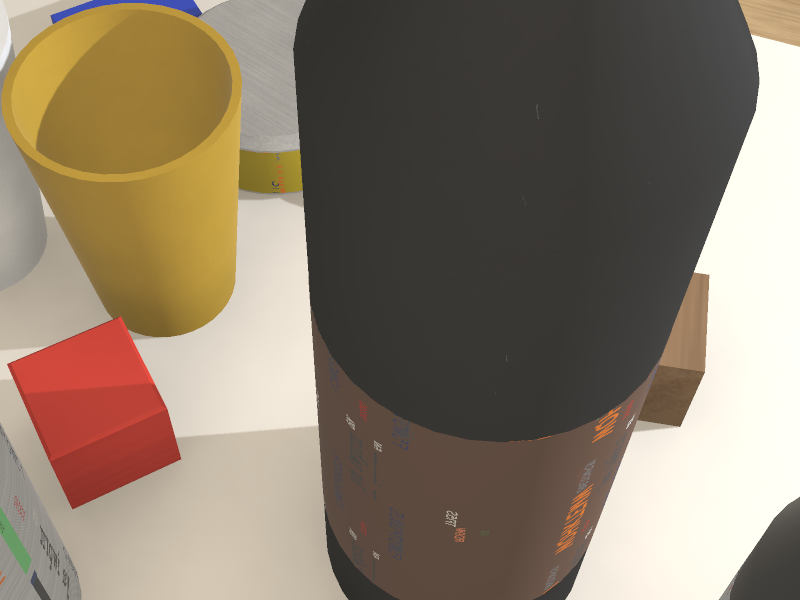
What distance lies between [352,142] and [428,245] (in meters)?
0.02

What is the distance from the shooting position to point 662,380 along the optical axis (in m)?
0.44

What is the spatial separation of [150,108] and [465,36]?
268 millimetres

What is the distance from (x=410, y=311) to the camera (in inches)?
9.80

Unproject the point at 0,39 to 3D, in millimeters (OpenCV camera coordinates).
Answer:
(-126, -82, 405)

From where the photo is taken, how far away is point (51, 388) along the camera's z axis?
41.9 cm

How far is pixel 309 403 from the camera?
46.4 cm

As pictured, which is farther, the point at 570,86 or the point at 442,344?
the point at 442,344

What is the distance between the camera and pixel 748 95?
0.763 ft

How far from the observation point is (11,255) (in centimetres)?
47.3

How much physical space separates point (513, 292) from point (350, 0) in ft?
0.20

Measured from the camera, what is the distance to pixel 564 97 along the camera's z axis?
0.21 meters

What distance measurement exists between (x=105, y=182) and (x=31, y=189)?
95 mm

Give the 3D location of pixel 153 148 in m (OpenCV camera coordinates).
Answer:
(-0.090, -0.055, 0.468)

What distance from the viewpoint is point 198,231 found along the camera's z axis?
0.42 meters

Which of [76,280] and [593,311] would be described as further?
[76,280]

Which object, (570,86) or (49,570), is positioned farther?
(49,570)

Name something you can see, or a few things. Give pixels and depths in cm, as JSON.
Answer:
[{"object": "cup", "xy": [132, 120], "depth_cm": 45.6}]
